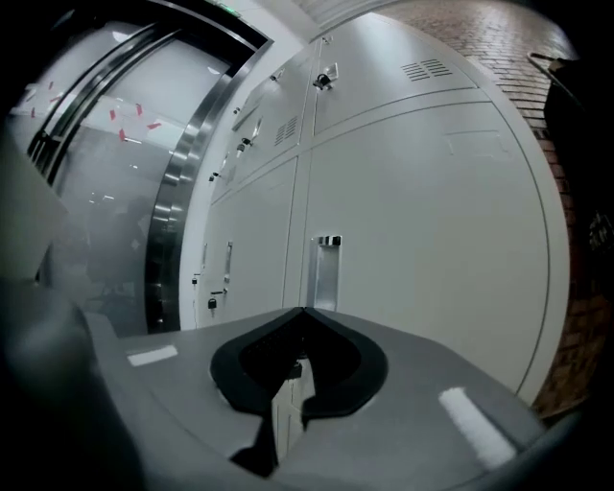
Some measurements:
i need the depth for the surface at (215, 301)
31.9 centimeters
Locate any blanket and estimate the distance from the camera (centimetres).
no blanket in this image
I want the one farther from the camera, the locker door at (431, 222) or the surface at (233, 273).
the surface at (233, 273)
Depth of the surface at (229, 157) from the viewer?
52.9 centimeters
